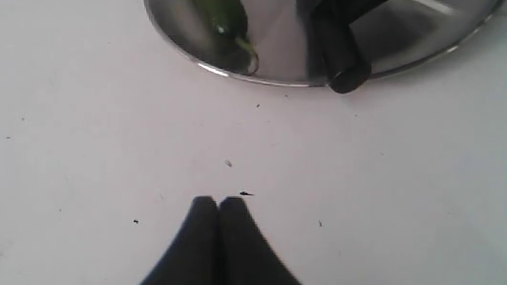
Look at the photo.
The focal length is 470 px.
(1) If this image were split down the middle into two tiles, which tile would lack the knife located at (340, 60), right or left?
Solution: Left
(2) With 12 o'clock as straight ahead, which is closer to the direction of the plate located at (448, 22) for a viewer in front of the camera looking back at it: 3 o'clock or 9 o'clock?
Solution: 9 o'clock
